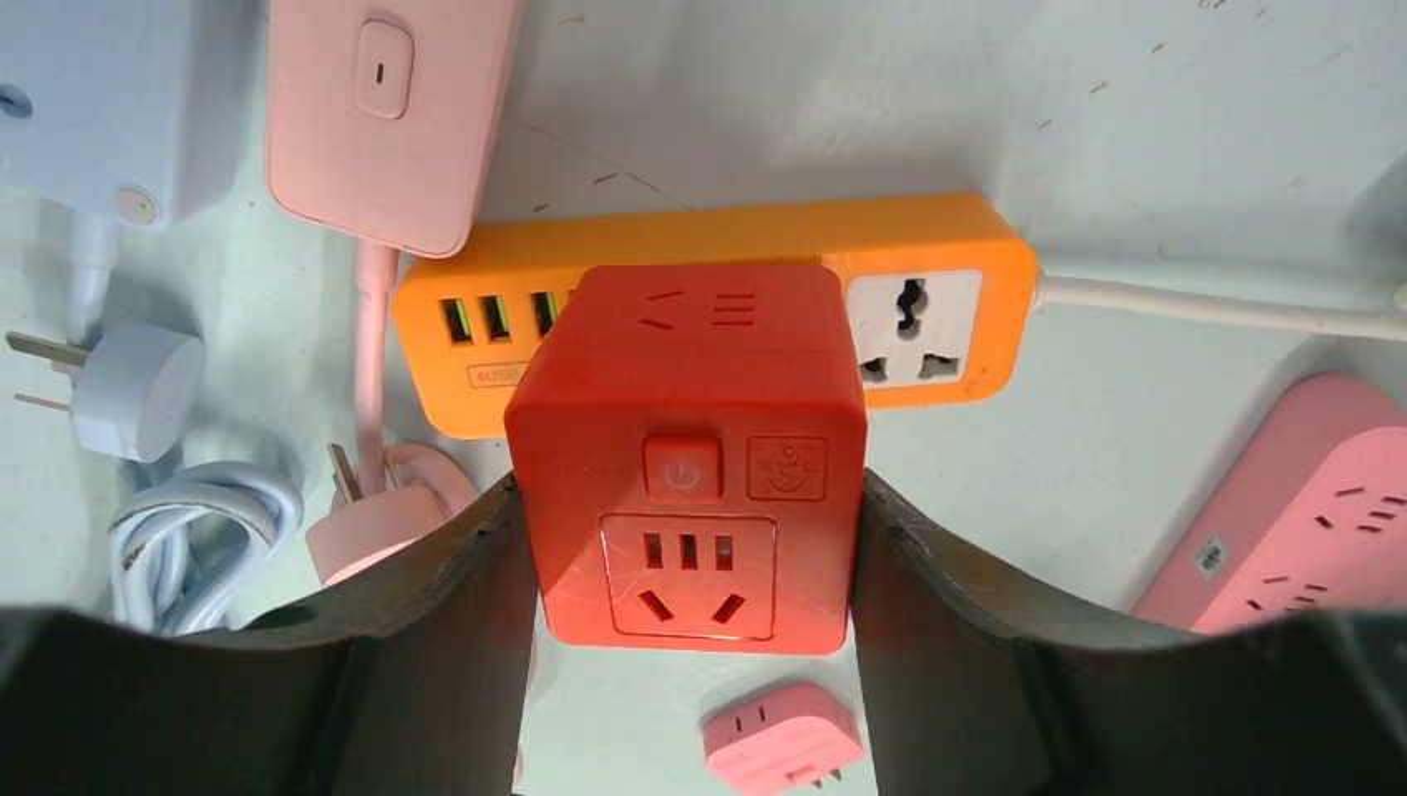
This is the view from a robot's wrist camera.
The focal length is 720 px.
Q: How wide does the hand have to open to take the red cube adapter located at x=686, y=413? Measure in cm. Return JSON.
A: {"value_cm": 5.7}
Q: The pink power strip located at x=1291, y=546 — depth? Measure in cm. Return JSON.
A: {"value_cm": 24.2}
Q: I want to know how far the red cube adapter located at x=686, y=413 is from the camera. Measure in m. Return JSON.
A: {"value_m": 0.111}
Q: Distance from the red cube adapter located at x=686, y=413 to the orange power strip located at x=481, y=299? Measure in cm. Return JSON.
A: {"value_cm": 8.3}
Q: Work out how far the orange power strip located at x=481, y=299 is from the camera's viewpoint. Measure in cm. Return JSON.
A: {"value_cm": 17.1}
